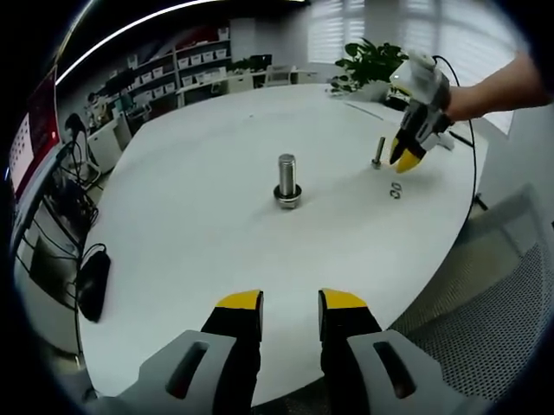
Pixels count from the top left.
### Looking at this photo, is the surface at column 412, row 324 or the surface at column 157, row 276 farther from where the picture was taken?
Looks like the surface at column 157, row 276.

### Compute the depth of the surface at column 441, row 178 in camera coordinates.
29.2 cm, roughly.

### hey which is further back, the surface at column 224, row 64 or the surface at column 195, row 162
The surface at column 224, row 64 sits farther back.

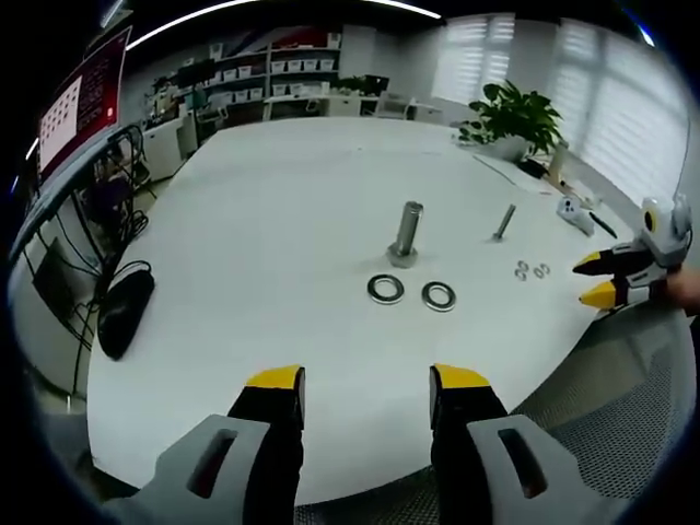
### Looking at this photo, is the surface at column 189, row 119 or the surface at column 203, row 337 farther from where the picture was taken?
Looks like the surface at column 189, row 119.

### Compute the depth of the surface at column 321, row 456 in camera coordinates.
11.4 cm, roughly.

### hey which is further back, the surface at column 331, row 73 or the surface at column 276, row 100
The surface at column 331, row 73 sits farther back.

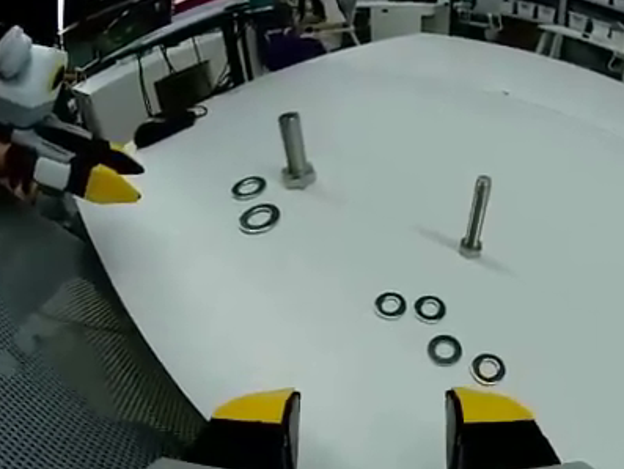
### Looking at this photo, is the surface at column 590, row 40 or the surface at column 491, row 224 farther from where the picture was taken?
Looks like the surface at column 590, row 40.

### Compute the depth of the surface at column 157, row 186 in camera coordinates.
37.2 cm, roughly.

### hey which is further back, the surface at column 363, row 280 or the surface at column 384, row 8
The surface at column 384, row 8 sits farther back.

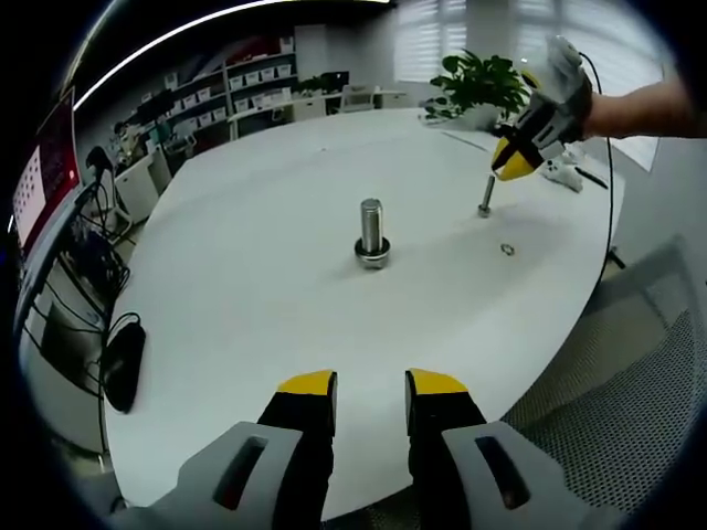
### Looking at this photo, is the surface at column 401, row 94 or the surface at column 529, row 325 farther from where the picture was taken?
Looks like the surface at column 401, row 94.

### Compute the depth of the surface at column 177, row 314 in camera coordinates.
20.2 cm, roughly.

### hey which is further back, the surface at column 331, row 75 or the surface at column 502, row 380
The surface at column 331, row 75 sits farther back.

